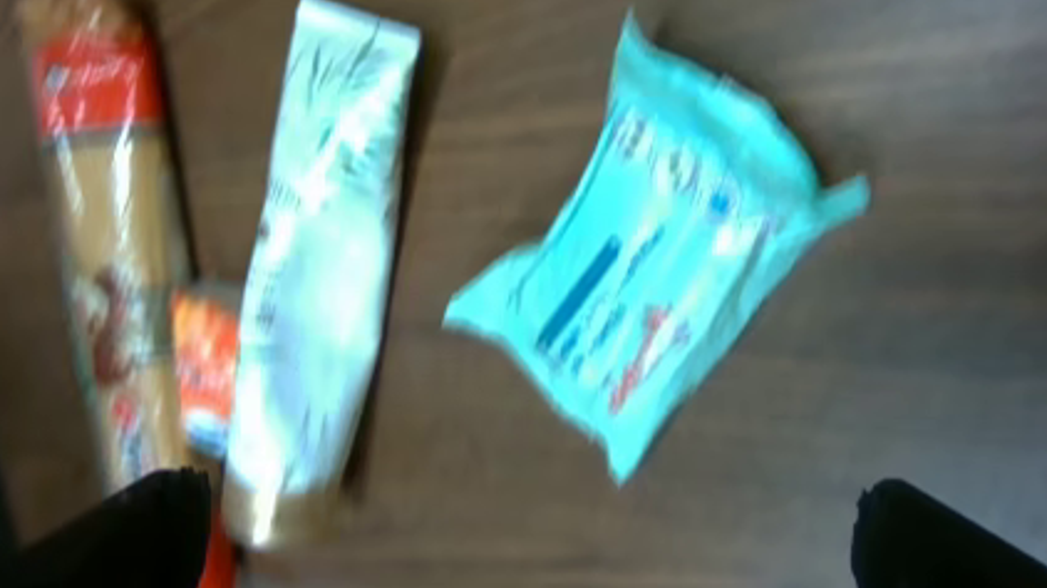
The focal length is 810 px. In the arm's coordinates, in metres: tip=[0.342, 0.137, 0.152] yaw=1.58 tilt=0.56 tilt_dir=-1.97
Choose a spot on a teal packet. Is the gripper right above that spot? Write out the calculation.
Teal packet: pixel (619, 303)
Where the gripper would land: (810, 247)
Offset right in the image ~ -0.049 m
Offset up in the image ~ -0.019 m
Image right, in the arm's axes = (cos(yaw), sin(yaw)) = (cos(1.58), sin(1.58)) = (-0.009, 1.000)
Image up, in the arm's axes = (-sin(yaw), cos(yaw)) = (-1.000, -0.009)
Move = offset right * image right + offset up * image up = -0.049 * (-0.009, 1.000) + (-0.019) * (-1.000, -0.009) = (0.019, -0.049) m
New position = tip + move = (0.342, 0.137) + (0.019, -0.049) = (0.361, 0.088) m
Distance to move = sqrt(0.019**2 + (-0.049)**2) = 0.053 m
Lined up (within 0.02 m)? 0.053 >= 0.02, so no
